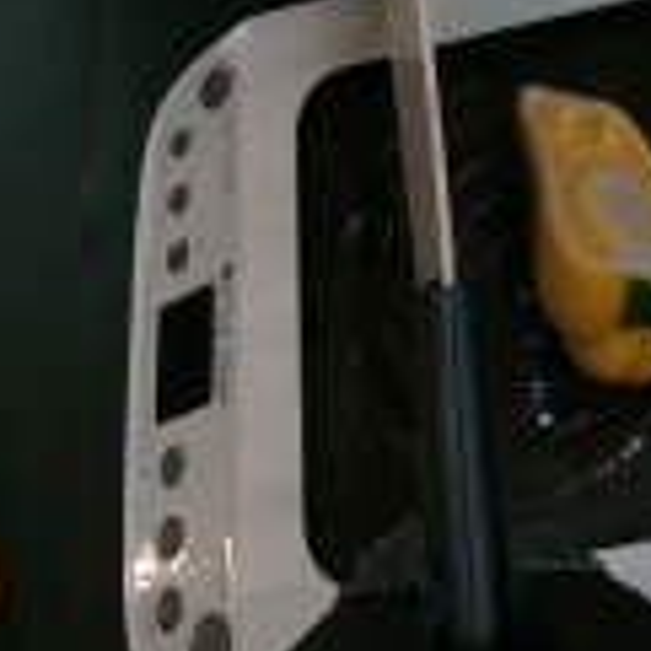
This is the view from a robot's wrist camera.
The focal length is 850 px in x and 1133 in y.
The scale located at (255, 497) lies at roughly 21.0 centimetres from the camera.
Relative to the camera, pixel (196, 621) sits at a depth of 20.7 centimetres.
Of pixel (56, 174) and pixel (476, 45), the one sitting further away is pixel (56, 174).
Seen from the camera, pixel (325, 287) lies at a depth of 23.2 centimetres.
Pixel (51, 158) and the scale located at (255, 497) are 14.1 centimetres apart.
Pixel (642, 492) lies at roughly 19.0 centimetres from the camera.
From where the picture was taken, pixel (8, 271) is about 29.2 centimetres away.
